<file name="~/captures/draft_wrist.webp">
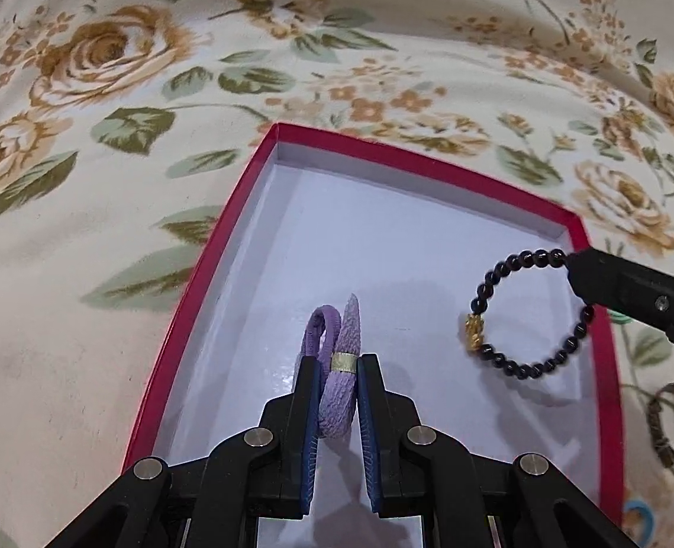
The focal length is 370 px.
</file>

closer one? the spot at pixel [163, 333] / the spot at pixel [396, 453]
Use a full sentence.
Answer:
Comparing how far the spot at pixel [163, 333] and the spot at pixel [396, 453] are from the camera, the nearer is the spot at pixel [396, 453].
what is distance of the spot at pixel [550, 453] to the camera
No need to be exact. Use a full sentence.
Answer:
The spot at pixel [550, 453] sits 15 cm from the camera.
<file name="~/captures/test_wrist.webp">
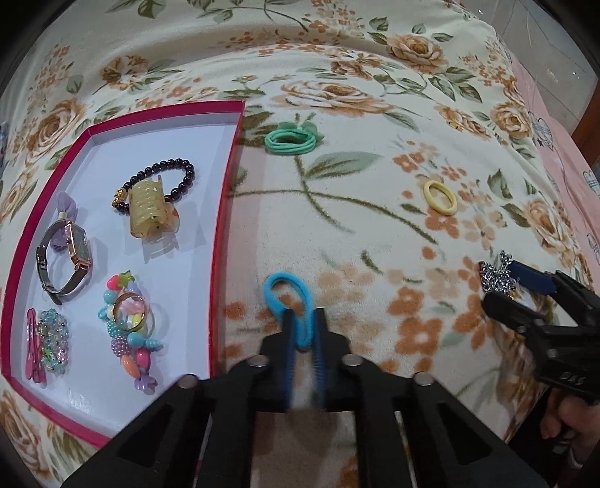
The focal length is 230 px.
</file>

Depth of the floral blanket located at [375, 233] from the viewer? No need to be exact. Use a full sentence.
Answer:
Relative to the camera, the floral blanket located at [375, 233] sits at a depth of 15 cm.
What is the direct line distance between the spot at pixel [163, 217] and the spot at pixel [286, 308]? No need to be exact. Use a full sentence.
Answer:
A string stretched from the spot at pixel [163, 217] to the spot at pixel [286, 308] would measure 9 cm.
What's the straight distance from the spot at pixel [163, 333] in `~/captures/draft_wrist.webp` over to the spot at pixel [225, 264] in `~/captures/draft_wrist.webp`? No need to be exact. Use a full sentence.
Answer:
The distance from the spot at pixel [163, 333] in `~/captures/draft_wrist.webp` to the spot at pixel [225, 264] in `~/captures/draft_wrist.webp` is 4 cm.
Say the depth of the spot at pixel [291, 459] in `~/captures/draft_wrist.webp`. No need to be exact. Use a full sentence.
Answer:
The spot at pixel [291, 459] in `~/captures/draft_wrist.webp` has a depth from the camera of 7 cm.
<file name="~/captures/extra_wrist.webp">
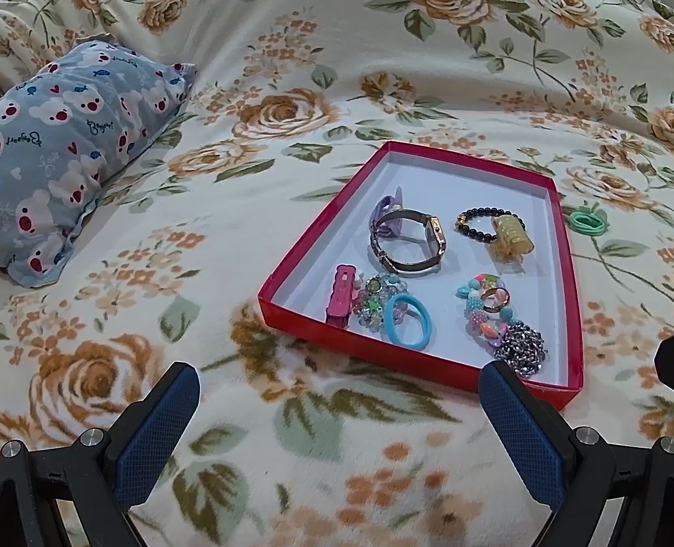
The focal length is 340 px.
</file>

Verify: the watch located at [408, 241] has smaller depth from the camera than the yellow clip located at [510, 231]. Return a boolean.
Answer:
False
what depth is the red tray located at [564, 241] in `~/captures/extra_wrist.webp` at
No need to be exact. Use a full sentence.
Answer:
The depth of the red tray located at [564, 241] in `~/captures/extra_wrist.webp` is 25 cm.
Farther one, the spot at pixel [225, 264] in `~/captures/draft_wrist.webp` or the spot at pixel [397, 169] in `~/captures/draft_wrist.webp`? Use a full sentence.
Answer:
Between the spot at pixel [225, 264] in `~/captures/draft_wrist.webp` and the spot at pixel [397, 169] in `~/captures/draft_wrist.webp`, the more distant from the lens is the spot at pixel [397, 169] in `~/captures/draft_wrist.webp`.
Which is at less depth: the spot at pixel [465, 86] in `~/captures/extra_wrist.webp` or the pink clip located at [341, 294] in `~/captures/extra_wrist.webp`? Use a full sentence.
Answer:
Of the spot at pixel [465, 86] in `~/captures/extra_wrist.webp` and the pink clip located at [341, 294] in `~/captures/extra_wrist.webp`, the one in front from the camera's view is the pink clip located at [341, 294] in `~/captures/extra_wrist.webp`.
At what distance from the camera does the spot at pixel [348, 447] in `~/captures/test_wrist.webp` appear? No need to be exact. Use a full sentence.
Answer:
The distance between the lens and the spot at pixel [348, 447] in `~/captures/test_wrist.webp` is 8 cm.
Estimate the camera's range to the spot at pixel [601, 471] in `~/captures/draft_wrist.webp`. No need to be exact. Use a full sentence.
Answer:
Looking through the camera, the spot at pixel [601, 471] in `~/captures/draft_wrist.webp` is about 13 cm away.
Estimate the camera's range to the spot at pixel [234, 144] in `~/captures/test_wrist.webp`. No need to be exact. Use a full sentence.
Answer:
The spot at pixel [234, 144] in `~/captures/test_wrist.webp` is at a depth of 15 cm.
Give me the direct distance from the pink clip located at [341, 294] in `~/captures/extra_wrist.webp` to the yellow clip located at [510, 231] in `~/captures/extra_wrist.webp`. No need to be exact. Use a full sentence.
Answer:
A string stretched from the pink clip located at [341, 294] in `~/captures/extra_wrist.webp` to the yellow clip located at [510, 231] in `~/captures/extra_wrist.webp` would measure 15 cm.
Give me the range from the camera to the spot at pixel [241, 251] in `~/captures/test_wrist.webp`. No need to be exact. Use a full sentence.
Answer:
The picture puts the spot at pixel [241, 251] in `~/captures/test_wrist.webp` at a depth of 14 cm.
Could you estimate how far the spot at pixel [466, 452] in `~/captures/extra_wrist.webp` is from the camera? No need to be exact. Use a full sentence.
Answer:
Looking through the camera, the spot at pixel [466, 452] in `~/captures/extra_wrist.webp` is about 15 cm away.
